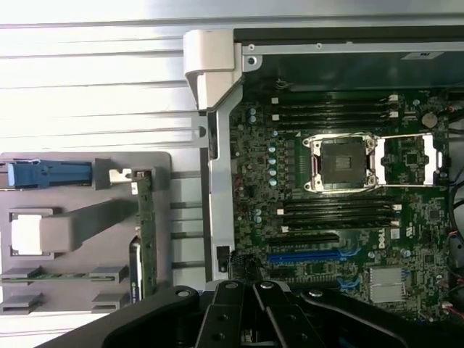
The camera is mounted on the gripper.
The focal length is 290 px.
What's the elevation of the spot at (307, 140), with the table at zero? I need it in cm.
1.6 centimetres
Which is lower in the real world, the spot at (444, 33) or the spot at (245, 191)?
the spot at (245, 191)
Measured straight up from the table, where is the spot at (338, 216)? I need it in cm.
1.5 centimetres
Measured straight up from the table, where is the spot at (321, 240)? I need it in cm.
1.8 centimetres
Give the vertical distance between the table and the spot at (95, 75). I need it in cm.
0.0 centimetres
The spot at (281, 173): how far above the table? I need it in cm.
1.5 centimetres
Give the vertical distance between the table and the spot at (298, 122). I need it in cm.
1.6 centimetres
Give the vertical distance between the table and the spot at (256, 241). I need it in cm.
1.5 centimetres
